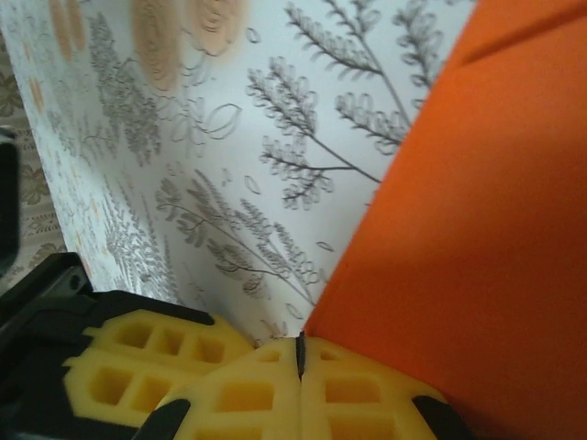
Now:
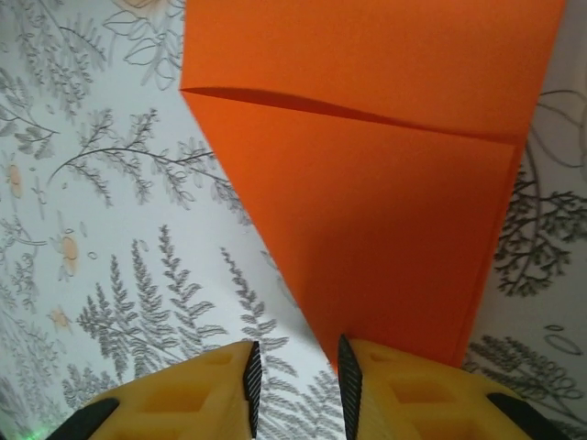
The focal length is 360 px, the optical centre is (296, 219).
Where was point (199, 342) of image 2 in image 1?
[127, 235]
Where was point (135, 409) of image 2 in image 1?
on the gripper
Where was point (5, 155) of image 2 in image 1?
[69, 161]
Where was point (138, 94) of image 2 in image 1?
[81, 106]
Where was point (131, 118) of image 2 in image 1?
[83, 120]
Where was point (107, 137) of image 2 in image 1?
[82, 134]
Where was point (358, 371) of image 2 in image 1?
on the gripper
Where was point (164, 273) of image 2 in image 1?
[111, 201]
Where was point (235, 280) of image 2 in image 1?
[122, 191]
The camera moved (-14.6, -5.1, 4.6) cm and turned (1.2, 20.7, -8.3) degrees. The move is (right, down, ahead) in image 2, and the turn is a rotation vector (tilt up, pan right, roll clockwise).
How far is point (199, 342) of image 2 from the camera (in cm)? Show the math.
Match in image 1: (127, 235)
Lens distortion: small
Without the rotation = (127, 235) rotated by (-1.2, -20.7, 8.3) degrees = (-76, 205)
Parallax in x = -76 - 199 = -275 px
Pixels from centre = -76 - 296 = -372 px
Depth = (focal length * move right - pixels from centre * move ahead) / parallax = (360 * (-14.6) - (-372) * 4.6) / (-275) = (-5256 - (-1711.2)) / (-275) = -3544.8 / (-275) = 12.9 cm
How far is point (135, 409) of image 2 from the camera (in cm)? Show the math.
Match in image 1: it moves with the camera, so can't triangulate
Estimated depth: about 6.0 cm
